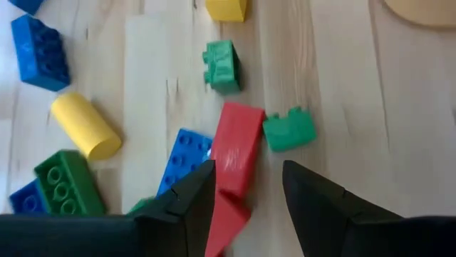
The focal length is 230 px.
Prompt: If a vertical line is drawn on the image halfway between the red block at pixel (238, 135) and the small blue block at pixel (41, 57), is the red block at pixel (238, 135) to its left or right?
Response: Right

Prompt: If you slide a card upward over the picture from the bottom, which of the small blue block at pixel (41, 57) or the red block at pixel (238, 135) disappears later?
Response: The small blue block

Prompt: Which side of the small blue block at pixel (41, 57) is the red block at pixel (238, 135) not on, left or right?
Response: Left

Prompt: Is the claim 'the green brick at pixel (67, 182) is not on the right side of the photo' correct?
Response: Yes

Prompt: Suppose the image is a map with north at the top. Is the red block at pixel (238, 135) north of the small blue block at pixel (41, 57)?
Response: No

